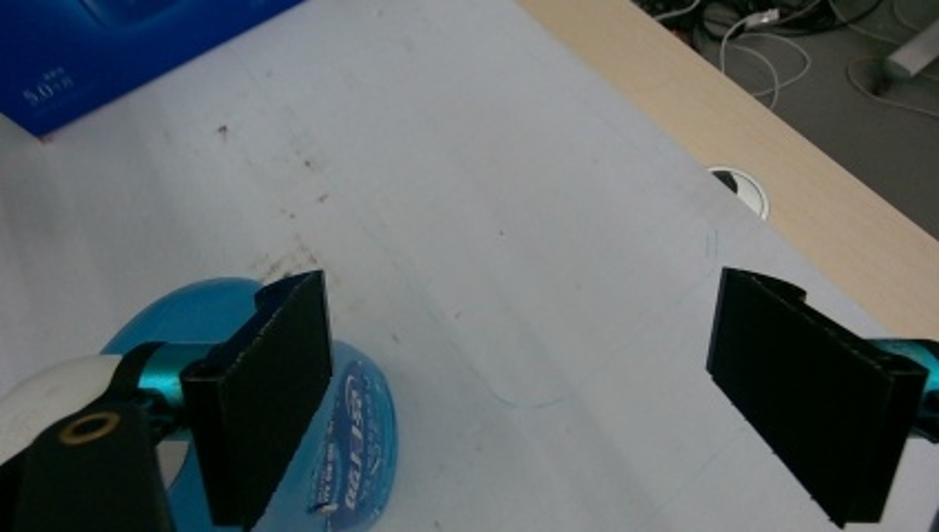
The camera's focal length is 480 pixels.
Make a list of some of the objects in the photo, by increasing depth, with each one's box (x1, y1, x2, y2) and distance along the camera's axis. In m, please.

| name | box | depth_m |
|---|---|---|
| blue plastic bottle | [102, 279, 396, 532] | 0.177 |
| blue box | [0, 0, 301, 135] | 0.330 |

